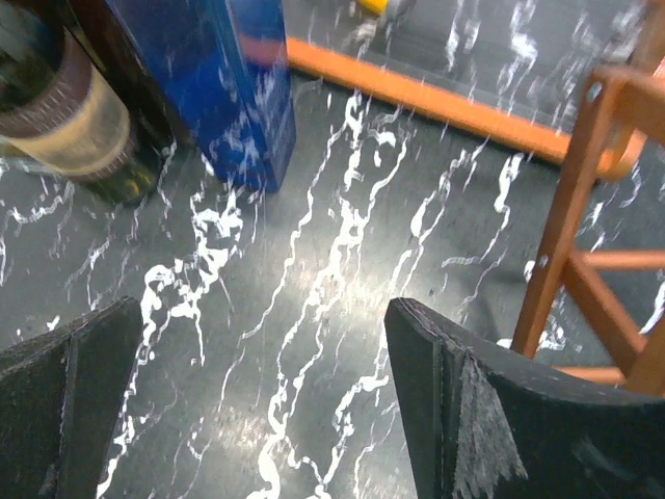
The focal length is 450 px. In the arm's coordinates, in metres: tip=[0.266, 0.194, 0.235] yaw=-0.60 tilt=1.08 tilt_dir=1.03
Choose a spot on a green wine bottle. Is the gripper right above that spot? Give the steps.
Green wine bottle: at (12, 70)
Where the gripper would land: (301, 329)
Error right in the image ≈ -0.128 m
Error up in the image ≈ 0.118 m
Image right, in the arm's axes = (cos(yaw), sin(yaw)) = (cos(-0.60), sin(-0.60)) = (0.825, -0.565)
Image up, in the arm's axes = (-sin(yaw), cos(yaw)) = (0.565, 0.825)
Move = error right · image right + error up · image up = -0.128 · (0.825, -0.565) + 0.118 · (0.565, 0.825) = (-0.039, 0.170) m
Goal = tip + move = (0.266, 0.194) + (-0.039, 0.170) = (0.227, 0.364) m
Length of the move = √((-0.039)² + 0.170²) = 0.174 m
Lined up (within 0.02 m)? 0.174 ≥ 0.02, so no
